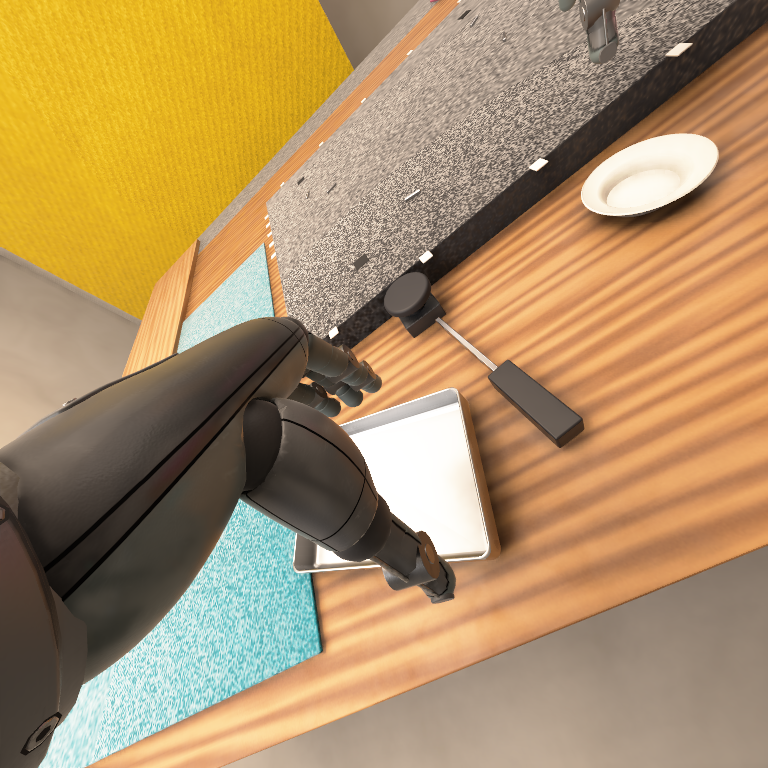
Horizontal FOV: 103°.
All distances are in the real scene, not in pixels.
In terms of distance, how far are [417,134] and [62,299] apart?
3320 mm

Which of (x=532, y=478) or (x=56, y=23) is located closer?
(x=532, y=478)

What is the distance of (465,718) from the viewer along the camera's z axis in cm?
76.5

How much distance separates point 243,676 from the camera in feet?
1.109

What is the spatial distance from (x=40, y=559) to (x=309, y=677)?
377 mm

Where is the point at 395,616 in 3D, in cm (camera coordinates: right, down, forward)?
(1.1, 22.0, 28.7)

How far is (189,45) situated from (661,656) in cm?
257.7

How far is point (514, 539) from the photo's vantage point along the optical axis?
0.861 ft

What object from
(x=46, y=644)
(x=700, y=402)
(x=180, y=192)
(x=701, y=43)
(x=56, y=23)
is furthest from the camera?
(x=180, y=192)

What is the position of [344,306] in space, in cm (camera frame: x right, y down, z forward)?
(-6.2, -12.1, 47.4)

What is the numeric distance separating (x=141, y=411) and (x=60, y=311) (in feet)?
11.537

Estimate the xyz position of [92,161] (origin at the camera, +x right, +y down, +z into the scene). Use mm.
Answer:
(-1405, -1072, 1462)

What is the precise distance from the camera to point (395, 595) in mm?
295

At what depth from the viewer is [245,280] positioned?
2.958 feet

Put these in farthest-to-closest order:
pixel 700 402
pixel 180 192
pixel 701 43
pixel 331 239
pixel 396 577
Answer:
pixel 180 192
pixel 331 239
pixel 701 43
pixel 700 402
pixel 396 577

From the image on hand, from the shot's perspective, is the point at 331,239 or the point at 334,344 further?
the point at 331,239

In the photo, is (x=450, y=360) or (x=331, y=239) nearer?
(x=450, y=360)

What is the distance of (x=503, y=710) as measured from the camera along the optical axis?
2.410 feet

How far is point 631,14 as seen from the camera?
406 millimetres

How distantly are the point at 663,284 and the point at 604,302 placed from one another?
0.047 m

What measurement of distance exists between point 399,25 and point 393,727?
8.126 ft

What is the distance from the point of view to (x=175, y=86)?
1.378 meters

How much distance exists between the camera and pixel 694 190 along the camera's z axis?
0.309 meters
